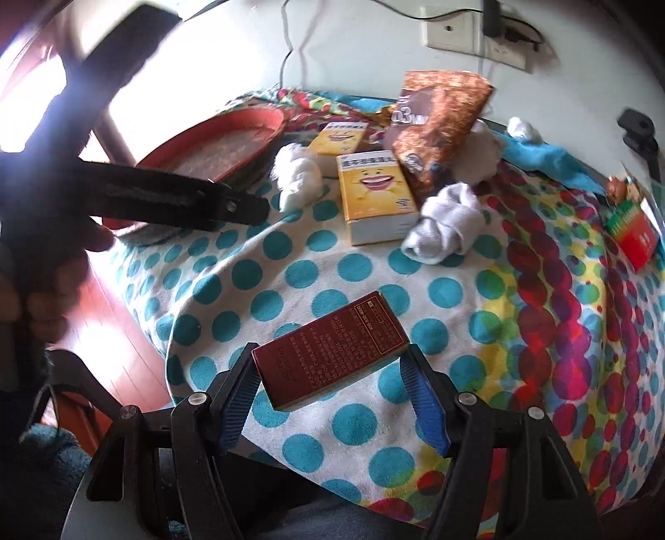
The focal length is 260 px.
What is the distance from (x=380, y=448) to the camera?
0.117m

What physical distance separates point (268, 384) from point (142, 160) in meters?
0.495

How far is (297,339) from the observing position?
10.2cm

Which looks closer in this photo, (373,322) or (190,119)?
(373,322)

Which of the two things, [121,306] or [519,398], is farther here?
[121,306]

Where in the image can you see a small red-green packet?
[634, 231]

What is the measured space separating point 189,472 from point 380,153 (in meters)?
0.244

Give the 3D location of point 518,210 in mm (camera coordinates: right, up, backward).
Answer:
(182, 69, -192)

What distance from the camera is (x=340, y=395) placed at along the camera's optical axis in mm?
137

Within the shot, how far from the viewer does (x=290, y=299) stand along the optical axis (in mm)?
178

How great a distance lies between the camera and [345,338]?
101 millimetres

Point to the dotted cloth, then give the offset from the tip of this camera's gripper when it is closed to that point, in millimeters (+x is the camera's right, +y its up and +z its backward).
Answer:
(290, 273), offset (-31, 43, -60)

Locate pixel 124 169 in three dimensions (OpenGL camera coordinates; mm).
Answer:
(-74, 41, -63)

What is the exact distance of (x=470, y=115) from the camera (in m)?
0.143

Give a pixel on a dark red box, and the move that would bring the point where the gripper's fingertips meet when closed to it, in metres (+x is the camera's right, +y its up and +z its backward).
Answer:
[328,353], offset (-0.002, 0.008, 0.031)

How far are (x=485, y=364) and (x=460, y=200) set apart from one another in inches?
4.67

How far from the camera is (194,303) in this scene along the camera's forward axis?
0.172m

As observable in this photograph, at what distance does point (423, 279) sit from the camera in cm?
17.0

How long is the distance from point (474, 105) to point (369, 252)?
147 mm

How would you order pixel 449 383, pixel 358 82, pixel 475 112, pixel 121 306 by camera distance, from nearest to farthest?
pixel 449 383, pixel 475 112, pixel 358 82, pixel 121 306

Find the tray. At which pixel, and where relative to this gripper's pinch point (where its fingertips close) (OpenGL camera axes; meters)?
(233, 141), offset (-0.166, 0.274, -0.232)

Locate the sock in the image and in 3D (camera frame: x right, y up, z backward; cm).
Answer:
[444,222], at (7.6, 4.0, -15.5)
